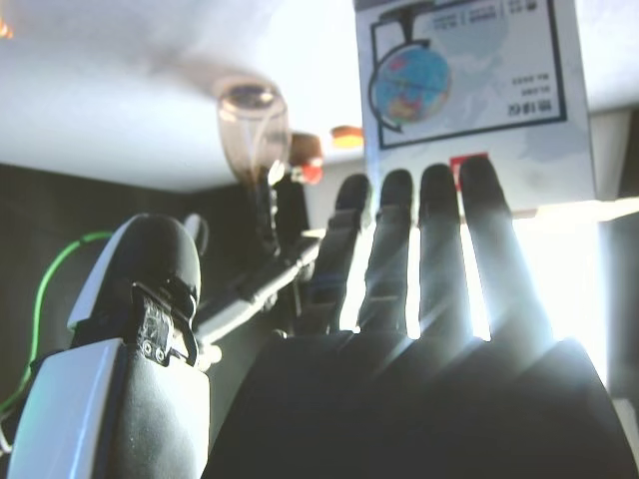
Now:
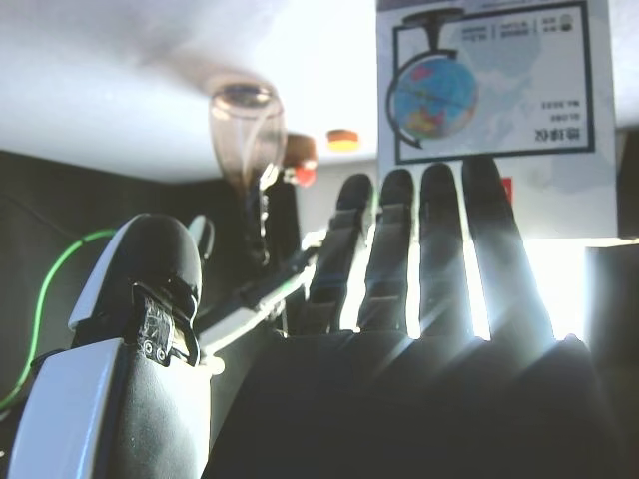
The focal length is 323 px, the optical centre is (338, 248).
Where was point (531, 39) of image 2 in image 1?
[499, 21]
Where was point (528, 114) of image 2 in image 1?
[500, 91]
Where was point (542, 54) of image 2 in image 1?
[510, 33]
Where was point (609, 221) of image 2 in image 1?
[586, 184]
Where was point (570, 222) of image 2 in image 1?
[547, 189]
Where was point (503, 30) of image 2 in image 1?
[472, 15]
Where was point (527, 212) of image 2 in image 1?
[505, 183]
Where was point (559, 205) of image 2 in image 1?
[535, 174]
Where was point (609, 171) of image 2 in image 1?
[581, 138]
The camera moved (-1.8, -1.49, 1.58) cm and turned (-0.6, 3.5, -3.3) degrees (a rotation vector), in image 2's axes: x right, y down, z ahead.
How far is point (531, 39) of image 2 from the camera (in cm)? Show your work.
Same point in image 1: (499, 21)
Lens distortion: small
Corrected for the turn = (499, 21) rotated by (0.6, -3.5, 3.3) degrees = (489, 32)
Parallax in x = 489 − 531 = -42 px
Pixels from centre = 489 − 338 = 151 px
Depth = (focal length × move right − pixels from centre × move ahead) ÷ parallax = (323 × (-1.8) − 151 × 1.58) ÷ (-42) = (-581.4 − 238.58) ÷ (-42) = -819.98 ÷ (-42) = 19.5 cm
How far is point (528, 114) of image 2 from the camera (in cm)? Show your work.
Same point in image 1: (500, 91)
Lens distortion: small
Corrected for the turn = (500, 91) rotated by (0.6, -3.5, 3.3) degrees = (485, 100)
Parallax in x = 485 − 528 = -43 px
Pixels from centre = 485 − 338 = 147 px
Depth = (focal length × move right − pixels from centre × move ahead) ÷ parallax = (323 × (-1.8) − 147 × 1.58) ÷ (-43) = (-581.4 − 232.26) ÷ (-43) = -813.66 ÷ (-43) = 18.9 cm
